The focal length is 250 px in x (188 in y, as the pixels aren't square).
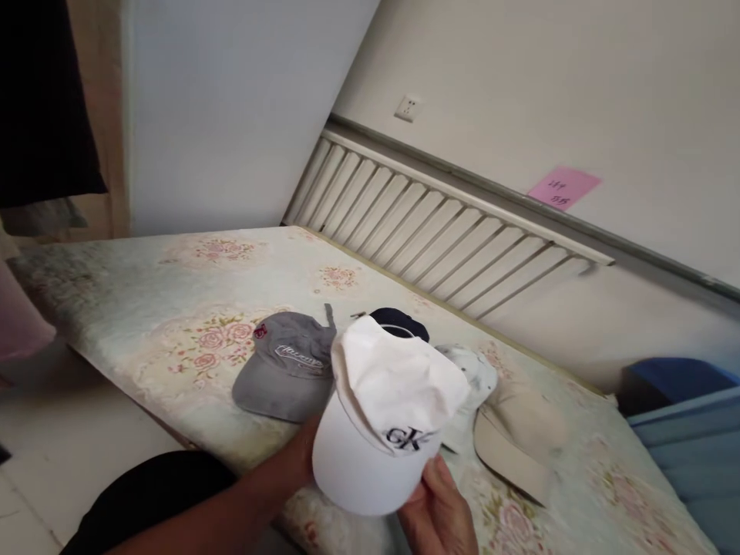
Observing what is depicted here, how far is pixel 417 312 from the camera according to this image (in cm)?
88.0

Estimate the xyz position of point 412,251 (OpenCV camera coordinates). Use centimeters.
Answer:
(18.4, -15.2, 109.7)

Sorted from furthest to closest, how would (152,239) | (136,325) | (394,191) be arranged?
(394,191), (152,239), (136,325)

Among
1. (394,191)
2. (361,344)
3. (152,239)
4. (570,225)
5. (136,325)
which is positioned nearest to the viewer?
(361,344)

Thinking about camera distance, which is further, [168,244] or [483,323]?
[483,323]

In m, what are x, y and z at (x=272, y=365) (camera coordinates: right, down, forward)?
(-0.162, 0.194, 0.399)

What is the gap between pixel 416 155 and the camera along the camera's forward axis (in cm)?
93.8

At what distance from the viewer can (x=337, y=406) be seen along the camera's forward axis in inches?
11.37

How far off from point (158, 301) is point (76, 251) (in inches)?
9.55

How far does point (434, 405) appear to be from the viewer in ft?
0.882

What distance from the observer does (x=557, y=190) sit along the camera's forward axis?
0.841 m

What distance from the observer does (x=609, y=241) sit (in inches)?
32.08

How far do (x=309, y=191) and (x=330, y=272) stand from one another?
24.46 inches

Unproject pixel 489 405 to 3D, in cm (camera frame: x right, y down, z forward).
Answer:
(26.6, 38.0, 57.2)

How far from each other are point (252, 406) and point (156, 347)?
0.205 meters

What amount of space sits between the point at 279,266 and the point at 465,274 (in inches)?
28.58

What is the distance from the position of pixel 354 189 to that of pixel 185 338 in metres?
0.983

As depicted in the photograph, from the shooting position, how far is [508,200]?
86.3cm

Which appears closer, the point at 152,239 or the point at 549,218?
the point at 152,239

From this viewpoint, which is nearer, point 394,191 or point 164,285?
point 164,285

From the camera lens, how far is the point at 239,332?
0.477 meters

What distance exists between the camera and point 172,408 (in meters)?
0.324

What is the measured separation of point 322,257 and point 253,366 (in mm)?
625
